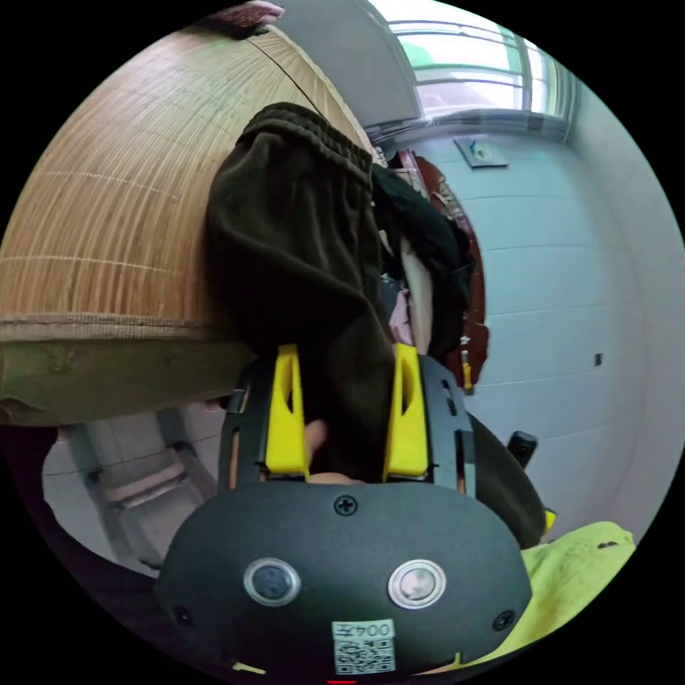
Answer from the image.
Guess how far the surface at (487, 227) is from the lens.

149.1 cm

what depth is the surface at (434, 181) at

158.8 cm

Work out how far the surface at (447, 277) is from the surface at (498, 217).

160.4 cm

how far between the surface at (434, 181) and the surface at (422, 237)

164.3 cm

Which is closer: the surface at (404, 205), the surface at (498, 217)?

the surface at (404, 205)

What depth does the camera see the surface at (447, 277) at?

82.4 cm

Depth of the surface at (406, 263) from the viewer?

85.3 cm

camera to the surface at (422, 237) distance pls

78.7 cm

